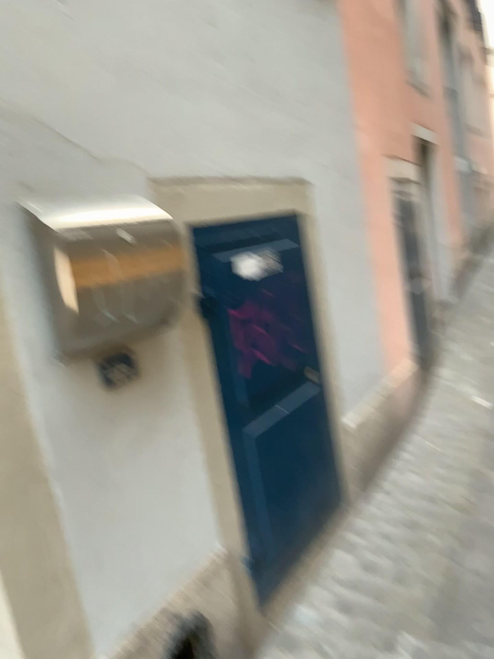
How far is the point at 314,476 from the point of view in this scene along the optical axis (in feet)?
6.96

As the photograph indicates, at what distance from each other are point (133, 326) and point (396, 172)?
236cm

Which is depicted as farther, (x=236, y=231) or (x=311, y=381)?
(x=311, y=381)

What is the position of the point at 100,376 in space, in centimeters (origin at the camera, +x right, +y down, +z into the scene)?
(-34, 11, 129)

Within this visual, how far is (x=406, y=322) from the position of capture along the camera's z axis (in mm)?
3182

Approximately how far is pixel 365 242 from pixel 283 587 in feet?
5.25

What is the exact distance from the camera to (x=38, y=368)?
115cm

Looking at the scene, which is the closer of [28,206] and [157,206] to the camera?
[28,206]

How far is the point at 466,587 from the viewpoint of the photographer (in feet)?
6.55

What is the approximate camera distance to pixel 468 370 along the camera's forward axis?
4.04 meters

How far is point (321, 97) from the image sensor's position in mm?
2371

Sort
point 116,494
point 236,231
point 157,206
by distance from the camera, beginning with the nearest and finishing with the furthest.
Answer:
1. point 116,494
2. point 157,206
3. point 236,231

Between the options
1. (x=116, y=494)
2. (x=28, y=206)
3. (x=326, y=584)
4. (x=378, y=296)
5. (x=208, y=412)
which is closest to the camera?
(x=28, y=206)

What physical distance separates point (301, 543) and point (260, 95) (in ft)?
5.30

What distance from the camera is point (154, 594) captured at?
140 centimetres

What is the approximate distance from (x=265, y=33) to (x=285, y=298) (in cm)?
96

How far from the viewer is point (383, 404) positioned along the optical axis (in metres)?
2.77

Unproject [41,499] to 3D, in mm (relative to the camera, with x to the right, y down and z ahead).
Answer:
(-429, 356, 1144)

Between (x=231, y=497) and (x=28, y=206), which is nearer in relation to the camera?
(x=28, y=206)

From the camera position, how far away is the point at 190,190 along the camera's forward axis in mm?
1608

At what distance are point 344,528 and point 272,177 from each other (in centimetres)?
145

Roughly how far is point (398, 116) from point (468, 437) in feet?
6.34

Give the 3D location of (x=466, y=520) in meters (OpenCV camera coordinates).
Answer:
(0.93, 0.82, 2.35)
